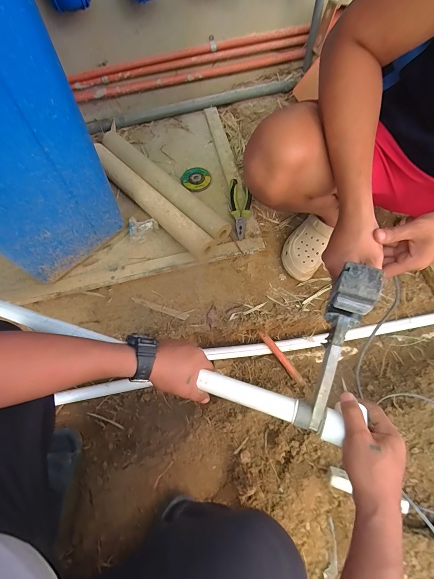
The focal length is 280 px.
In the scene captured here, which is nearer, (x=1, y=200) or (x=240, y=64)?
(x=1, y=200)

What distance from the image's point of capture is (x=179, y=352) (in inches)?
16.67

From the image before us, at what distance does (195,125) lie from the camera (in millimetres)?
948

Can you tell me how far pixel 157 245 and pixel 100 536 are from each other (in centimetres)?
62.0

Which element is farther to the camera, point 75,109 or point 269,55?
point 269,55

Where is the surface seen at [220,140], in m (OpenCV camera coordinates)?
(0.012, -0.472, 0.896)

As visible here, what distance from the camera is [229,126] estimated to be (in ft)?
3.265

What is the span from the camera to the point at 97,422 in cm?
68.7

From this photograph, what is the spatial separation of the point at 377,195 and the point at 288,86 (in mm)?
616

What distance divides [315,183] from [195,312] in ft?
1.457

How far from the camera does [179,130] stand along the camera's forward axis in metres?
0.933

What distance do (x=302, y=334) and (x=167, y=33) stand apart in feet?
3.103

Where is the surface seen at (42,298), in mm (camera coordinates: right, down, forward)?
(-425, 23, 689)

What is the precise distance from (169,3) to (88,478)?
1134mm

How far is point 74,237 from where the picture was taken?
639 mm

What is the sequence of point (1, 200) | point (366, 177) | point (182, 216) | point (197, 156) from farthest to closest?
point (197, 156) > point (182, 216) > point (1, 200) > point (366, 177)

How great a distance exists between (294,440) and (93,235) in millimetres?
671

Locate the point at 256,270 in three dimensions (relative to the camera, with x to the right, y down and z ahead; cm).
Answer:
(11.1, -5.3, 79.3)

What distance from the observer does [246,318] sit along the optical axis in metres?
0.755

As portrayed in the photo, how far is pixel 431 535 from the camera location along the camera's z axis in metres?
0.541

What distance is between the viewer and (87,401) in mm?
752

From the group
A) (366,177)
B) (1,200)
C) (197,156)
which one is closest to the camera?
(366,177)
